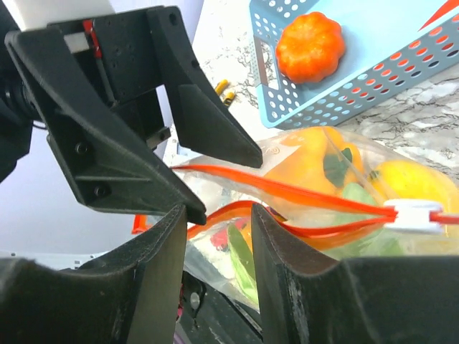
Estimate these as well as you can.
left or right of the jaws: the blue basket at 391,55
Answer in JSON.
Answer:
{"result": "right"}
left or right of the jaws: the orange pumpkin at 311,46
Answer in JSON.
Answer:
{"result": "right"}
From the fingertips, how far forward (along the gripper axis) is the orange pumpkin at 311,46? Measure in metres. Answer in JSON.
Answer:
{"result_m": 0.243}
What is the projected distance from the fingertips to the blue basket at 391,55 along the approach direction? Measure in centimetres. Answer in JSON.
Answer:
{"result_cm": 13.9}
